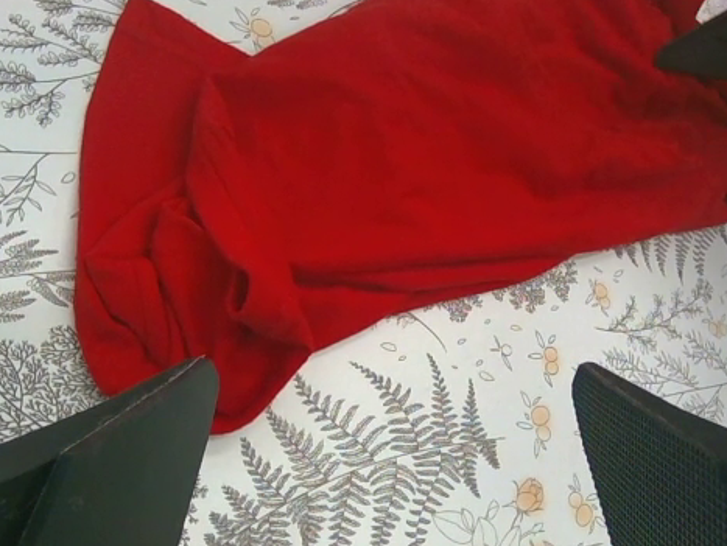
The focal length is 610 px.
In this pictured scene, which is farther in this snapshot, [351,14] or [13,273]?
[351,14]

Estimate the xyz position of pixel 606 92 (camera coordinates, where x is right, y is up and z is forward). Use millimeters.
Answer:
(160, 118, 396)

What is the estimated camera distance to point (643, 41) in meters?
0.405

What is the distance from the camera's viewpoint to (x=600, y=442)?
4.96 inches

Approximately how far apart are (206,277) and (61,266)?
0.061 m

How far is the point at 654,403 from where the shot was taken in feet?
0.353

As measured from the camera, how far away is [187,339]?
248mm

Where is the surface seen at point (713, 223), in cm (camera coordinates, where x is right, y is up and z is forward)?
(25.5, 3.6, 43.0)

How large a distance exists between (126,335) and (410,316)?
0.137 m

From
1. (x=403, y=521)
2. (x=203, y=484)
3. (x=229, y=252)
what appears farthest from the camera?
(x=403, y=521)

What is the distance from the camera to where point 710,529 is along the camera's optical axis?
0.264ft

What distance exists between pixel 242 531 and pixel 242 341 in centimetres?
8.3

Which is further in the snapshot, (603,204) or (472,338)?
(603,204)

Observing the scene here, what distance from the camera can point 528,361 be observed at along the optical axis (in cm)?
34.0

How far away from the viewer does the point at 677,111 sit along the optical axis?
41.7 centimetres

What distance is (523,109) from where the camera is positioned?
358 millimetres

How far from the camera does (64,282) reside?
0.839 ft

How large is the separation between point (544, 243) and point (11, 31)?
27.6 centimetres

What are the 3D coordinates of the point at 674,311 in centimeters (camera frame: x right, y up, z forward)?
(21.0, -2.6, 39.9)

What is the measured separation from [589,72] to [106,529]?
391mm

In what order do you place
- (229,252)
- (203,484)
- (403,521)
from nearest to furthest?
(229,252) < (203,484) < (403,521)

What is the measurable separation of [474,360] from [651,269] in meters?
0.161

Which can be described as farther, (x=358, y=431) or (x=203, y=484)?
(x=358, y=431)
